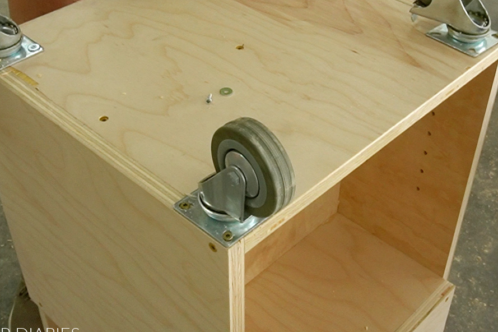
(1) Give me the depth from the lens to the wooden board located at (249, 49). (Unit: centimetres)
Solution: Approx. 104.9 centimetres.
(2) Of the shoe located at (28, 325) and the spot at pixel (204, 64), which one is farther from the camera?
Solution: The shoe located at (28, 325).
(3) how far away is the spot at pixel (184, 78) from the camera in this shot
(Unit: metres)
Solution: Approx. 1.009 metres.
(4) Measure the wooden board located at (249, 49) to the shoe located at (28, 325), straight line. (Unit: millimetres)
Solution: Approx. 596 millimetres.
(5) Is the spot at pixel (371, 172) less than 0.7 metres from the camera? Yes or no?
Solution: No.
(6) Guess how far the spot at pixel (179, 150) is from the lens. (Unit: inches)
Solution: Approx. 36.6 inches.
